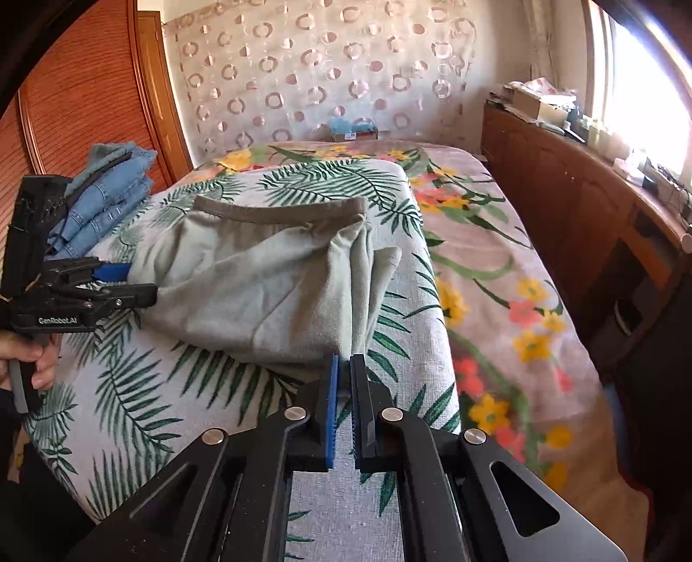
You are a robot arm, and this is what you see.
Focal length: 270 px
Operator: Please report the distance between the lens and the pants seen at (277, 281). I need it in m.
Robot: 0.178 m
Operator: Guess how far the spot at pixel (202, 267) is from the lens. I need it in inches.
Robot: 7.9 in
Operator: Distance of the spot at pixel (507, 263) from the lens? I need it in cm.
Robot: 54.8 cm
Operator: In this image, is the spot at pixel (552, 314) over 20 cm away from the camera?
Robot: yes
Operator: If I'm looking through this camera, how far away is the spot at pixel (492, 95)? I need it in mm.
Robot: 1255 mm
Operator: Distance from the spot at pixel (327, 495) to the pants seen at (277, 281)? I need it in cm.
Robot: 13.2 cm
